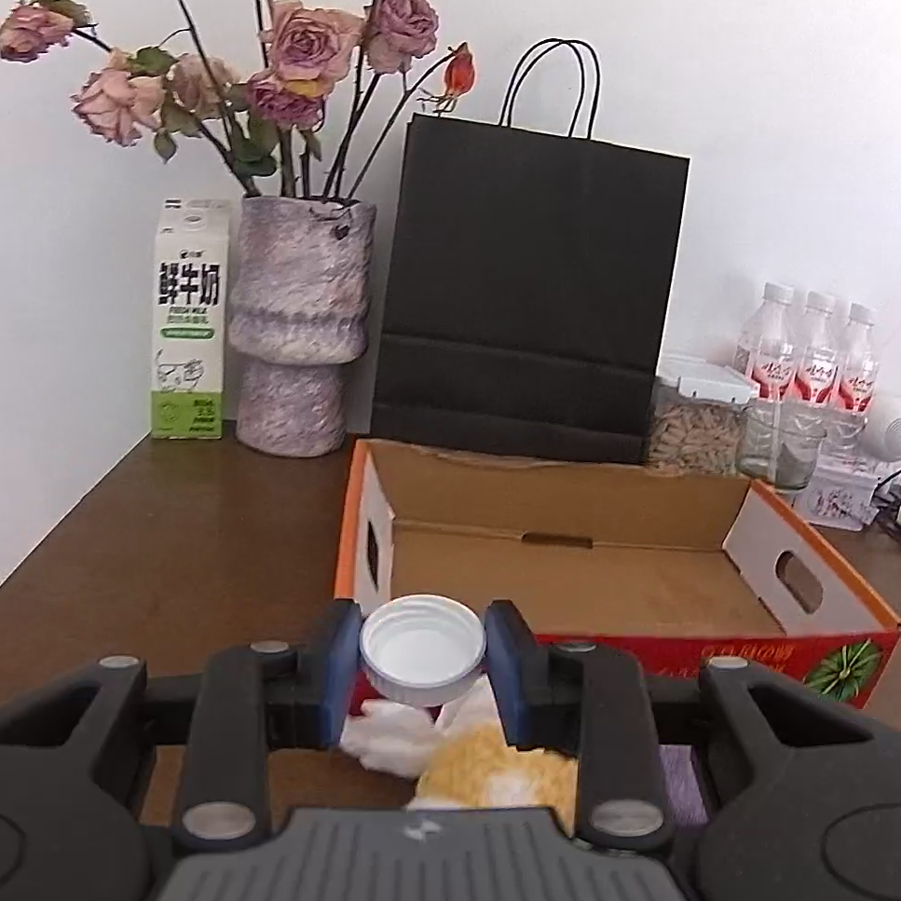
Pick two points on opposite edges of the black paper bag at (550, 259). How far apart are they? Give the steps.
Actual span: about 24.6 cm
Edges: (394, 239), (671, 275)
Span in pixels = sqrt((671 - 394)^2 + (275 - 239)^2) = 279 px
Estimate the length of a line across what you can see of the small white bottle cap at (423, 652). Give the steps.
Actual span: about 2.4 cm
Edges: (423, 594), (423, 708)
Span in pixels = 708 - 594 = 114 px
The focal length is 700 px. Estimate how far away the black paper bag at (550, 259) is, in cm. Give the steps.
Distance = focal length * actual span / span in pixels = 700 * 24.6 / 279 = 61.7 cm
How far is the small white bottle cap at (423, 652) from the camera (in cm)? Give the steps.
Distance = focal length * actual span / span in pixels = 700 * 2.4 / 114 = 14.7 cm
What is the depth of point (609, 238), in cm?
57.7
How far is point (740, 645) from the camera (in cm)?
31.7
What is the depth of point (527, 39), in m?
0.614
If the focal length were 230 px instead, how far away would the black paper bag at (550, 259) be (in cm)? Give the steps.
Distance = focal length * actual span / span in pixels = 230 * 24.6 / 279 = 20.3 cm
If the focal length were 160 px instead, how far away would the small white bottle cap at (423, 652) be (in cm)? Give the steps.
Distance = focal length * actual span / span in pixels = 160 * 2.4 / 114 = 3.4 cm
